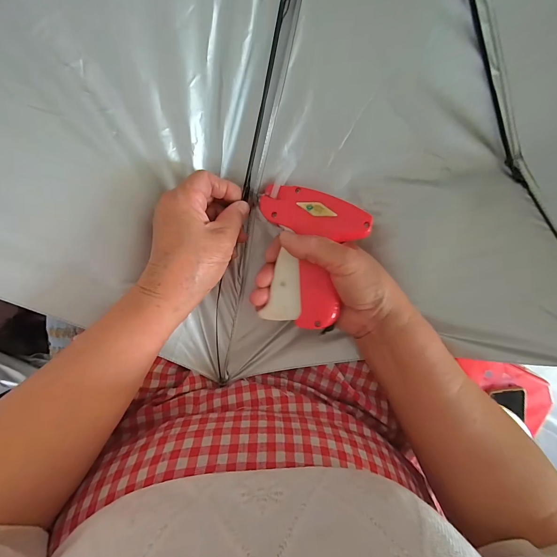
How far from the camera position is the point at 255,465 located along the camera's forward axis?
19.6 centimetres

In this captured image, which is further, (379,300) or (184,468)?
(379,300)

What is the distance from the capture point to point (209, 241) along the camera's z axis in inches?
8.69

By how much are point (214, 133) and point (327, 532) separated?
0.975ft

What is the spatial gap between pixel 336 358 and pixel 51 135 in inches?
12.14

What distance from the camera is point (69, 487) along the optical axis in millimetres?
194

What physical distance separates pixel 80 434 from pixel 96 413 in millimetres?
14

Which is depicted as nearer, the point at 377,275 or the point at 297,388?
the point at 377,275

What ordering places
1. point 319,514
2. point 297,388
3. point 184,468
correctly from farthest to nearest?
1. point 297,388
2. point 184,468
3. point 319,514

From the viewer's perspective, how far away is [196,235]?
0.711 ft

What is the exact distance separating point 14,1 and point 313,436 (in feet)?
1.277

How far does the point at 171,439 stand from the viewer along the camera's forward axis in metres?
0.215

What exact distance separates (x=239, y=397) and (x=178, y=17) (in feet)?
1.043

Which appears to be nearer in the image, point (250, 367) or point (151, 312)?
point (151, 312)

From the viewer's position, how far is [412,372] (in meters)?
0.231

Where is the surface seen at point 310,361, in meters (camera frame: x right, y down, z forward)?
(0.032, 0.084, 0.289)

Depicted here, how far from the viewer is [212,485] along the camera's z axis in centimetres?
16.7

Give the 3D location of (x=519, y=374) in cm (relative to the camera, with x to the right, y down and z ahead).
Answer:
(46.1, 18.4, 54.4)

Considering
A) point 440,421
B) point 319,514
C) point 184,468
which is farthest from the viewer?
point 440,421

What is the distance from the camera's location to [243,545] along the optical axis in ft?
0.441

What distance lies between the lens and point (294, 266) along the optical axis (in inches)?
10.04

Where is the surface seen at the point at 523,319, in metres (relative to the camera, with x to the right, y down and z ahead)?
(0.214, 0.036, 0.249)

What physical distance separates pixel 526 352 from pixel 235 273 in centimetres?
27.1
